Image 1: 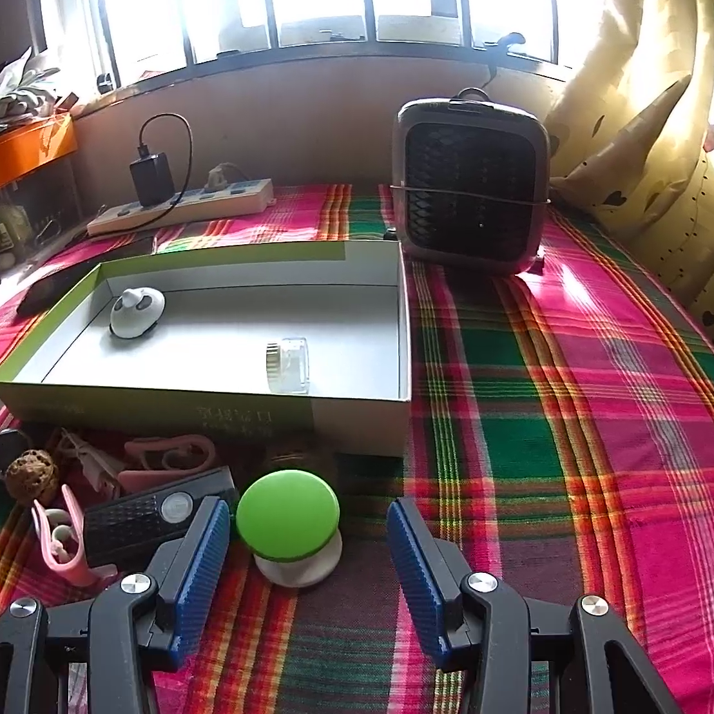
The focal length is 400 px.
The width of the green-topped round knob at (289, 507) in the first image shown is 3.1 cm.
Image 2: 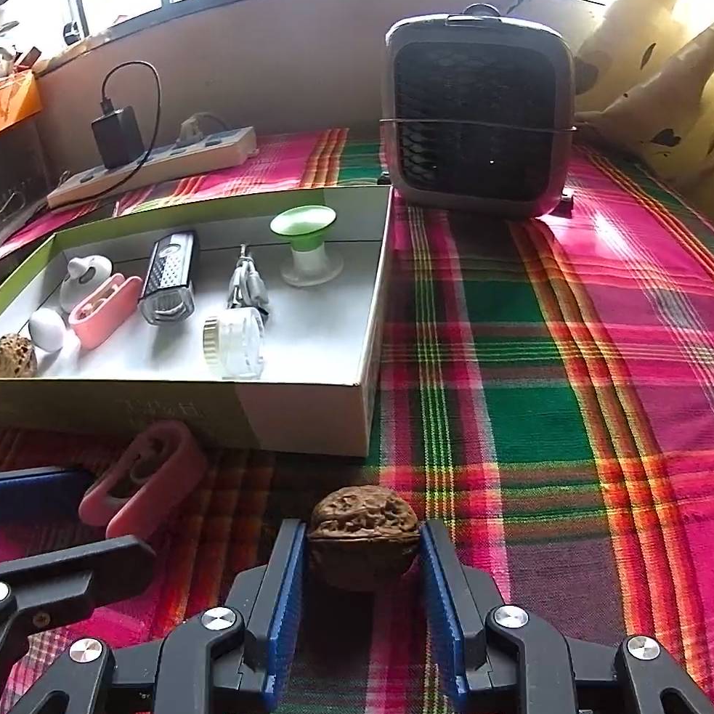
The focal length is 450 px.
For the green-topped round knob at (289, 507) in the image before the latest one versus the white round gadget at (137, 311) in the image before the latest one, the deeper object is the white round gadget.
